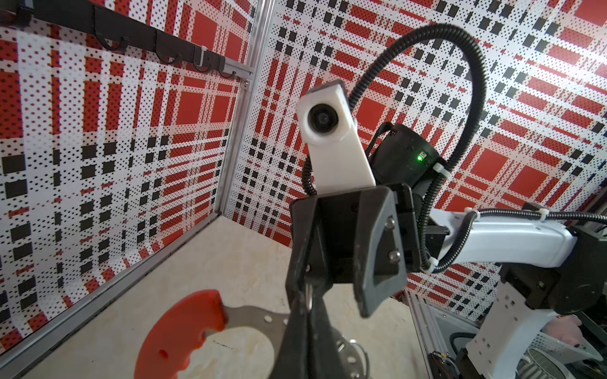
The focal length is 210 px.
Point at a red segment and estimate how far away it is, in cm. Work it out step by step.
Position in the image: (528, 182)
Edges: (518, 174), (537, 188)
Size in pixels = √((537 − 518)² + (188 − 174)²) = 24 px
Actual size ≈ 6.5 cm
Distance from the camera = focal length × actual size / size in pixels = 210 × 6.5 / 24 = 56.9 cm
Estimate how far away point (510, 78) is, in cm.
53.6
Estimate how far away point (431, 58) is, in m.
0.555
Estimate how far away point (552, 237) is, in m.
0.291
